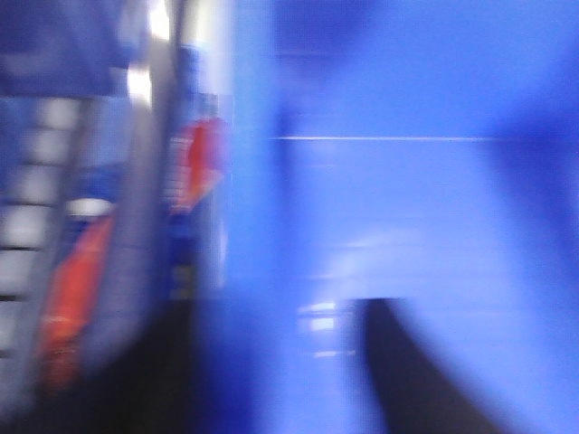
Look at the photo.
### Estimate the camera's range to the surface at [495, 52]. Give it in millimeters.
287 millimeters or so.

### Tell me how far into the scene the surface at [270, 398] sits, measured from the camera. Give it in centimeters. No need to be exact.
27 centimeters or so.

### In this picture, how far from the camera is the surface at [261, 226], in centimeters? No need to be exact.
Roughly 19 centimeters.

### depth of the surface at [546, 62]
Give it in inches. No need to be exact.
Maybe 12 inches.

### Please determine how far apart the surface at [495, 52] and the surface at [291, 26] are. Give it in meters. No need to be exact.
My estimate is 0.13 meters.

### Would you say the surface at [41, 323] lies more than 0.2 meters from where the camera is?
yes

